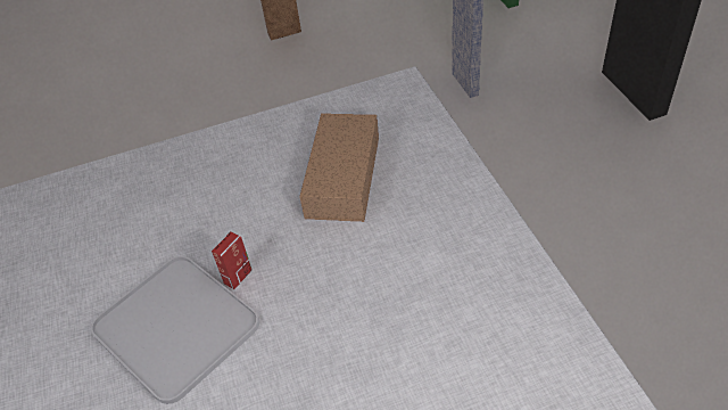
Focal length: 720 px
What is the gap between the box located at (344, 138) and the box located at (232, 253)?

12.1 centimeters

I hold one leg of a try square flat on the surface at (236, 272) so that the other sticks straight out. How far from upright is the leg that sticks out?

90 deg

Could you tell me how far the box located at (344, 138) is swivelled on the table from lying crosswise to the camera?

82 deg

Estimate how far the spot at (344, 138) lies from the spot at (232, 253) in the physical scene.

28.4 centimeters

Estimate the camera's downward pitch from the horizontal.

48 deg

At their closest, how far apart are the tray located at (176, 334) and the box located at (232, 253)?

0.5 centimeters

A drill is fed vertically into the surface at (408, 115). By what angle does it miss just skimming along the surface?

90 deg

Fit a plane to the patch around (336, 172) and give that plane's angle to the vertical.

90 deg

